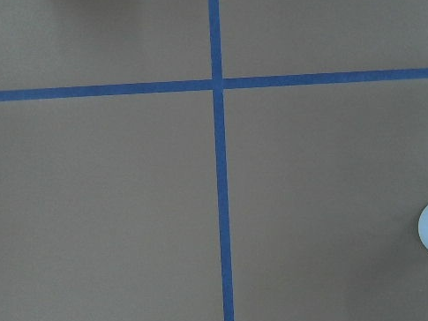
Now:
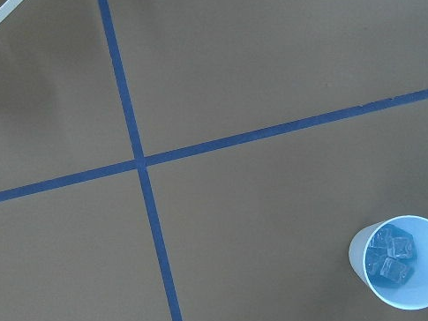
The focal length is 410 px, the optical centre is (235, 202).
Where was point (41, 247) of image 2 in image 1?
[98, 154]
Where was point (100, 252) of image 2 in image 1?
[158, 171]
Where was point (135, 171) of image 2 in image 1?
[210, 92]
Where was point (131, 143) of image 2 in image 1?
[212, 61]
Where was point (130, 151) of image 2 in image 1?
[208, 69]
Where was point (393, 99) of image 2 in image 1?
out of view
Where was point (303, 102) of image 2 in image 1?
[402, 51]
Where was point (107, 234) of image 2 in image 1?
[169, 153]
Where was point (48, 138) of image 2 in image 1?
[125, 39]
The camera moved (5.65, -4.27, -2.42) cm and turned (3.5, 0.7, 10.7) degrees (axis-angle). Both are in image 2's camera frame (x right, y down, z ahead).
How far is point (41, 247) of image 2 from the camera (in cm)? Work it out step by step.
Same point in image 1: (98, 154)
Lens distortion: small
Without the rotation = (98, 154) rotated by (-3.5, -0.7, -10.7) degrees = (89, 206)
Shift in x = 89 - 41 = 48 px
Pixels from centre = 89 - 235 = -146 px
Depth = (focal length × move right - pixels from centre × move ahead) / shift = (410 × 5.65 - (-146) × (-2.42)) / 48 = (2316.5 - 353.32) / 48 = 1963.18 / 48 = 40.9 cm
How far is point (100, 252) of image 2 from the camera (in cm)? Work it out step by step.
Same point in image 1: (158, 171)
Lens distortion: small
Without the rotation = (158, 171) rotated by (-3.5, -0.7, -10.7) degrees = (151, 211)
Shift in x = 151 - 100 = 51 px
Pixels from centre = 151 - 235 = -84 px
Depth = (focal length × move right - pixels from centre × move ahead) / shift = (410 × 5.65 - (-84) × (-2.42)) / 51 = (2316.5 - 203.28) / 51 = 2113.22 / 51 = 41.4 cm
